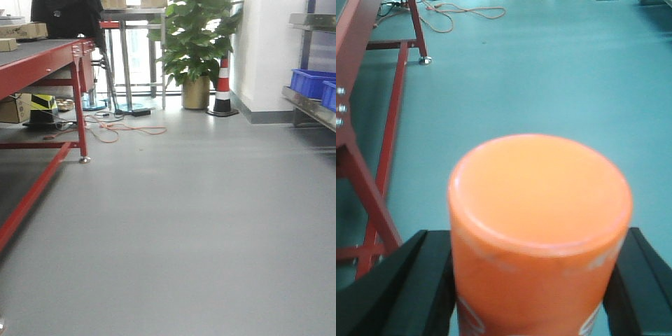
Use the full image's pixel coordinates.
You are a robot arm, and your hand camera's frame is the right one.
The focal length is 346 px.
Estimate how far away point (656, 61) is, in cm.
213.6
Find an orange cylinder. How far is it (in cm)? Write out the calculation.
Location: (542, 203)
Endpoints: (450, 234), (626, 234)
Span in pixels = 626 − 450 = 176 px
Actual span ≈ 4.7 cm
Depth = focal length × actual span ÷ span in pixels = 346 × 4.7 ÷ 176 = 9.2 cm
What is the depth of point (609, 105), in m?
1.818
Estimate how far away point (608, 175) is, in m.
0.102
